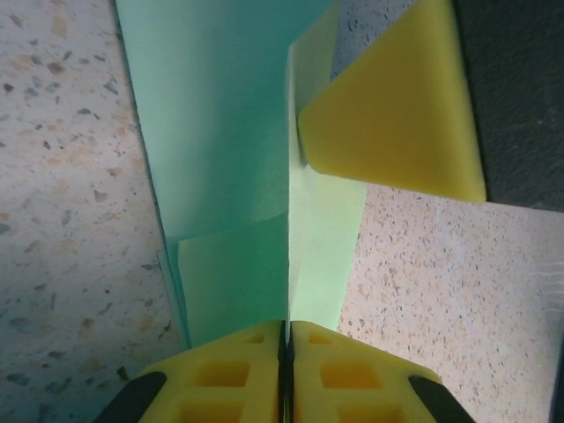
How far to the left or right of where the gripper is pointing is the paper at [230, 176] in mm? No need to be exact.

left 19 mm

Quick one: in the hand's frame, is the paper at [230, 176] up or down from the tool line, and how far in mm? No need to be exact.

up 32 mm

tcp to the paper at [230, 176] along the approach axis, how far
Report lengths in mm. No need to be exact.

36 mm

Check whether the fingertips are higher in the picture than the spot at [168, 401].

yes

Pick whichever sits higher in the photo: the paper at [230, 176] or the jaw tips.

the paper at [230, 176]

